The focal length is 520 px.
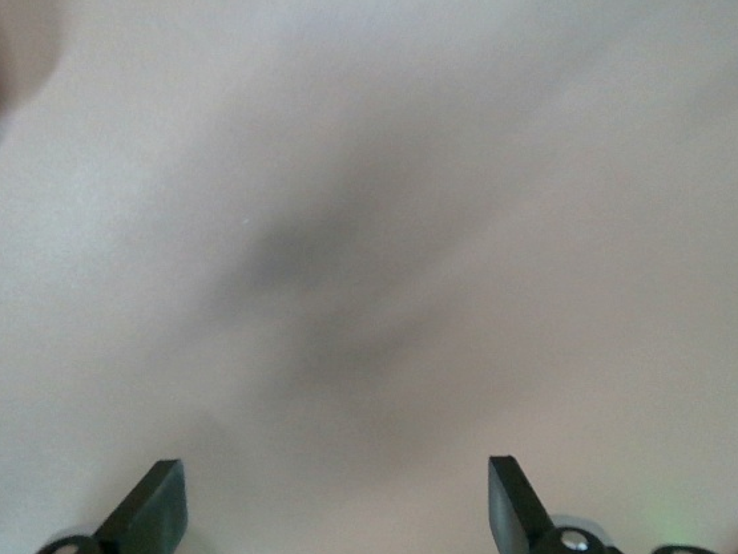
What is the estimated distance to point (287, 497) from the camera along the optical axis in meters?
0.414

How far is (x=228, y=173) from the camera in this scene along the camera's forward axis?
0.286 metres

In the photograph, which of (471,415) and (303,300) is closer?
(303,300)

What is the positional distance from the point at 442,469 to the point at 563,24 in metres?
0.309

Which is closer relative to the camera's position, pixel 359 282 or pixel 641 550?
pixel 359 282

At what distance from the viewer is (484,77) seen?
10.14 inches

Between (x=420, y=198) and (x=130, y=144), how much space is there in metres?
0.162

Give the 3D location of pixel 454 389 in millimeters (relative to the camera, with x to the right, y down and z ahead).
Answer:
(59, 78, 354)

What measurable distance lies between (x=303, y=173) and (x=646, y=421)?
0.295 meters

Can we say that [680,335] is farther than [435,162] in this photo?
Yes

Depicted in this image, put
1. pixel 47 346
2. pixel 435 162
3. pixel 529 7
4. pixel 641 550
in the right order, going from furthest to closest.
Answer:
pixel 641 550 → pixel 47 346 → pixel 435 162 → pixel 529 7

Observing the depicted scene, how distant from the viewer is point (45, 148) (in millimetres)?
282

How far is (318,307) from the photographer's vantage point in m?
0.326

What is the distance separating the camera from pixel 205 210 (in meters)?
0.297

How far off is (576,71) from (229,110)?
178 millimetres

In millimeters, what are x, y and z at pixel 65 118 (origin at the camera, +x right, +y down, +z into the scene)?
(-162, -85, 274)

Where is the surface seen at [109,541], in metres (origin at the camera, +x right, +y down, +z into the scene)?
(-0.057, 0.059, 0.113)

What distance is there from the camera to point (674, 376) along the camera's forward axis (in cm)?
34.3

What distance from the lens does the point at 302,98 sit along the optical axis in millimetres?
266

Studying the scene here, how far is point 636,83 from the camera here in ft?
0.838

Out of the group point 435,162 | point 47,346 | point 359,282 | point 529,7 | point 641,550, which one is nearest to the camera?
point 529,7

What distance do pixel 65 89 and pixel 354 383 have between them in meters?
0.243

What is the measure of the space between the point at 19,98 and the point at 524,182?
0.274 metres
